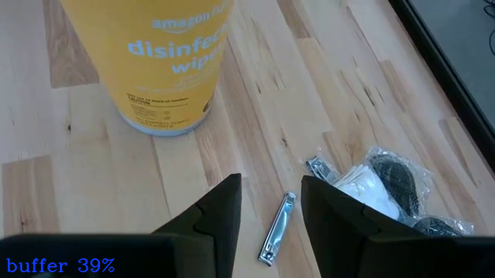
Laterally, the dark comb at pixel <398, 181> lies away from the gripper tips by 7.0 inches right.
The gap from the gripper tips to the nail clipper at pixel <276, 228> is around 6.7 inches.
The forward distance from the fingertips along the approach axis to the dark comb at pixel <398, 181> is 7.0 inches.
